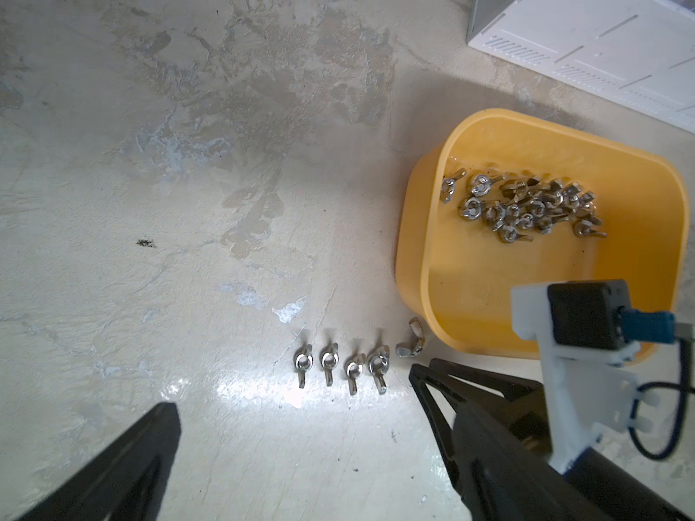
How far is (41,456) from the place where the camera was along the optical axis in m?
0.19

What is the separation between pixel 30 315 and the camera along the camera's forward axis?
18.9cm

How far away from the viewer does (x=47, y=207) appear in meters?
0.19

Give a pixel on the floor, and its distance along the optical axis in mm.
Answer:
[343,364], 262 mm

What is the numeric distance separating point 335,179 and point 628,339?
0.20 m

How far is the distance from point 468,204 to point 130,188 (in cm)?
28.7

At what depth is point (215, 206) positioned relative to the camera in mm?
222

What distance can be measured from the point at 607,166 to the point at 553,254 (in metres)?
0.09

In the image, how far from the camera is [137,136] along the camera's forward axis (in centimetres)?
20.2

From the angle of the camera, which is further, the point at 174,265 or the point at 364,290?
the point at 364,290

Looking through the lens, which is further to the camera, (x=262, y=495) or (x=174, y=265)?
(x=262, y=495)

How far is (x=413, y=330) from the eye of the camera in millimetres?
282

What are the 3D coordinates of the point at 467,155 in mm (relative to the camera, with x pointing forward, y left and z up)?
(276, -108, 90)

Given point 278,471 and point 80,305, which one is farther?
point 278,471

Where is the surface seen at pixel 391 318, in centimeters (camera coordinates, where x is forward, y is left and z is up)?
(27.4, -3.9, -4.9)

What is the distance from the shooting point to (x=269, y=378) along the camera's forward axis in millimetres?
243

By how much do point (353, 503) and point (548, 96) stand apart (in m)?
0.41

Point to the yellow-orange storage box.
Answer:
[413,252]

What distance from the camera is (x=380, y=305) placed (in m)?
0.27
